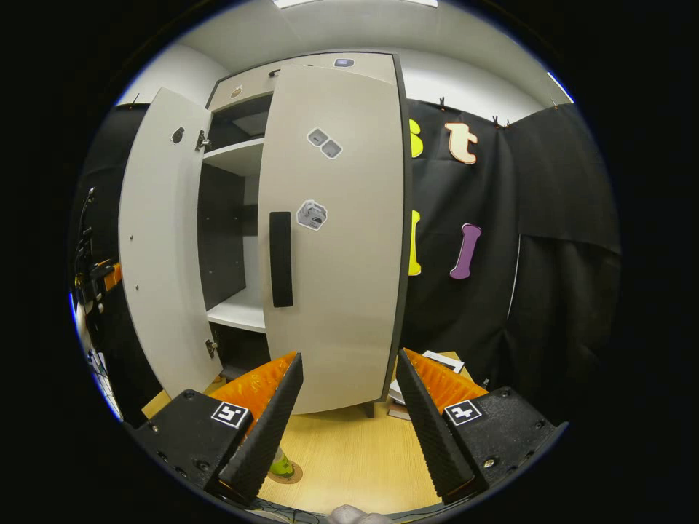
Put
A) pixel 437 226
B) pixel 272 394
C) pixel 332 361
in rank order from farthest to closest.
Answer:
pixel 437 226 → pixel 332 361 → pixel 272 394

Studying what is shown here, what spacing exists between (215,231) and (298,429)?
662 millimetres

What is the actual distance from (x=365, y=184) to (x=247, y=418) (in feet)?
1.24

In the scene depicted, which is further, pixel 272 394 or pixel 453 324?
pixel 453 324

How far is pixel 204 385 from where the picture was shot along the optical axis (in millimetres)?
404

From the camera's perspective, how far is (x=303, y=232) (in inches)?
13.92

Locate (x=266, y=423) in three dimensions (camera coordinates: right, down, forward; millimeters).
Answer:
(-36, 77, 62)

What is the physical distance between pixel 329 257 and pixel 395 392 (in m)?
0.45

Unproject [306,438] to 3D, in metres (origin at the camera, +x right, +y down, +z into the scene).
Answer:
(-0.108, 0.506, 0.365)

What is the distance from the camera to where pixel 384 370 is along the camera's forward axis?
423 millimetres

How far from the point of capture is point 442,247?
92.6cm

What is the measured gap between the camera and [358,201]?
0.36 metres

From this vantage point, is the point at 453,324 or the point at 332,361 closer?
the point at 332,361

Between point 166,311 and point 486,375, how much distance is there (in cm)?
164.0

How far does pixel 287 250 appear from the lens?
0.33m

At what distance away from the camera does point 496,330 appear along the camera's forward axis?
38.39 inches

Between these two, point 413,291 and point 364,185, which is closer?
point 364,185

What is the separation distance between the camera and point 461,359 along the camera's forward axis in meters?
1.03

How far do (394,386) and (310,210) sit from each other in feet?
1.77

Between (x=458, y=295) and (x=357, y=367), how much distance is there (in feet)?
2.50

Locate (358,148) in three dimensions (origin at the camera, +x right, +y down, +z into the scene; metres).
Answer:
(0.017, -0.230, 0.338)

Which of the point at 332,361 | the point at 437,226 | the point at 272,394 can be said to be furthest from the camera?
the point at 437,226

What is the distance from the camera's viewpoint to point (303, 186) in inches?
13.23
